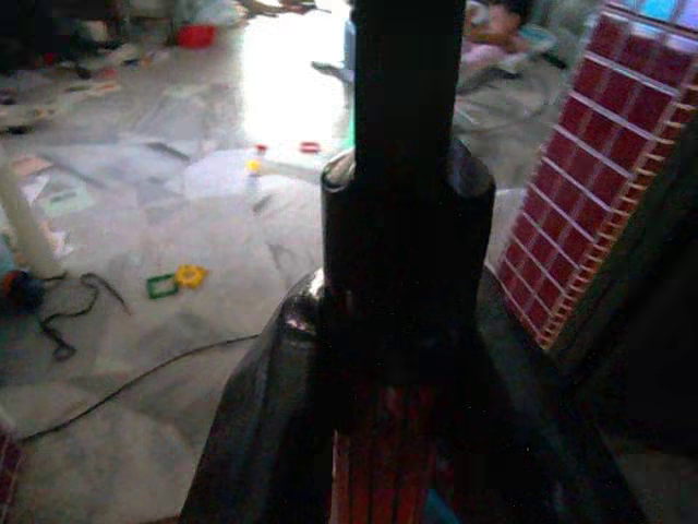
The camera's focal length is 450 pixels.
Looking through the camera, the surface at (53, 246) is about 43.9 in away.
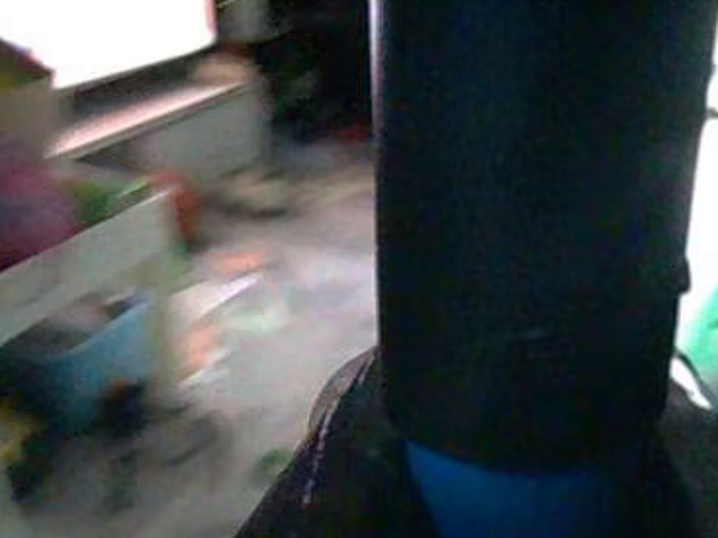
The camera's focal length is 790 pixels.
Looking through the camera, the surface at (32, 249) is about 41.7 in away.
